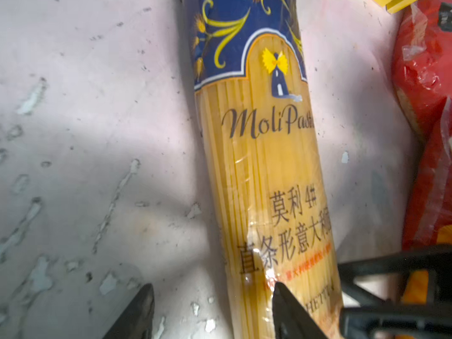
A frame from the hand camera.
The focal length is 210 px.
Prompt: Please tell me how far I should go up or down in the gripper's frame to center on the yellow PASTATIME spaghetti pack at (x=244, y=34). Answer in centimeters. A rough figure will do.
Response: Up: 10 cm

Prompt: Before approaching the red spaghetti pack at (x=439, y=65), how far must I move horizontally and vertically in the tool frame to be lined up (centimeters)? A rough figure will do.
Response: Right: 22 cm / up: 8 cm

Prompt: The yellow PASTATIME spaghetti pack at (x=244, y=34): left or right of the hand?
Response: Right

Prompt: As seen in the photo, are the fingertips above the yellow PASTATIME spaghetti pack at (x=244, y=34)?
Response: No

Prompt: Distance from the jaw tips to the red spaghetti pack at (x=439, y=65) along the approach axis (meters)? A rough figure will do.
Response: About 0.16 m

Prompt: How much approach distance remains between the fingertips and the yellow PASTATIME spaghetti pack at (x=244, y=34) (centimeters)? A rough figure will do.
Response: About 5 cm

